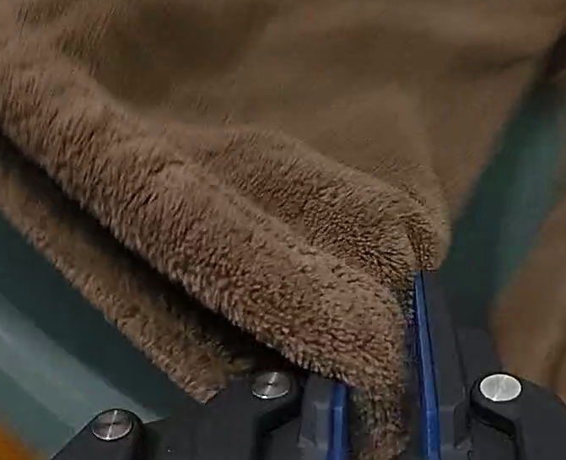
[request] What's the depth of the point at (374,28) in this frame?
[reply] 277 millimeters
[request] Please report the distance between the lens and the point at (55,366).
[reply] 235 millimeters
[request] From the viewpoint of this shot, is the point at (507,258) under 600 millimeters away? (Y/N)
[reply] Y
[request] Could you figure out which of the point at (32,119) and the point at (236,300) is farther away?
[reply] The point at (32,119)
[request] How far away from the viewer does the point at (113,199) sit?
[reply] 117 millimeters
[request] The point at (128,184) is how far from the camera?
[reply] 116 millimeters
